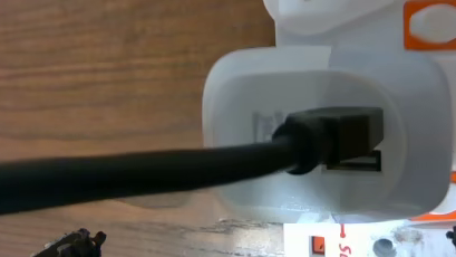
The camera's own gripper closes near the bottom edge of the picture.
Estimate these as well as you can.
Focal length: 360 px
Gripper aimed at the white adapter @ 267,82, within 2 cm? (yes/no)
no
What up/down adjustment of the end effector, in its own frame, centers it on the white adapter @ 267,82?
4.0 cm up
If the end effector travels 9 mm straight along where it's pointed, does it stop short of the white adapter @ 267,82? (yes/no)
yes
